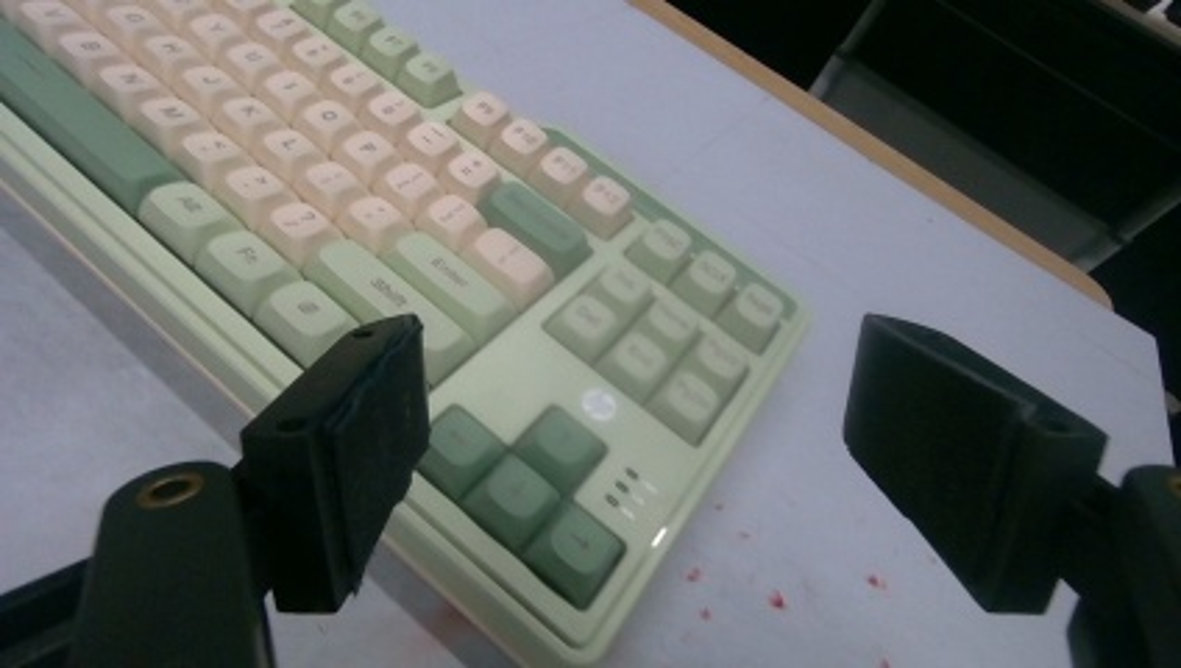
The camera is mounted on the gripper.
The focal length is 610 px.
Q1. will need to grip one of the arrow keys, how wide is it
A1. 0.6 inches

